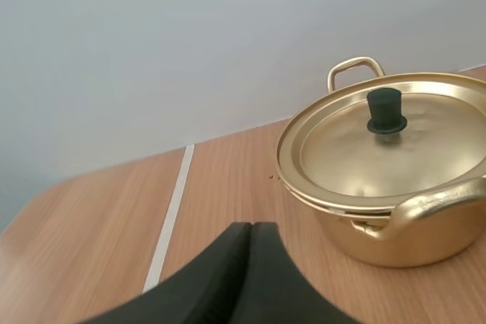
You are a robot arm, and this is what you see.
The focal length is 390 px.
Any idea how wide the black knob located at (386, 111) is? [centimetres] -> 2cm
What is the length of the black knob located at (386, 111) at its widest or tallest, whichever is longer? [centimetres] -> 3cm
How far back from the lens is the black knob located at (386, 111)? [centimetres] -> 26cm
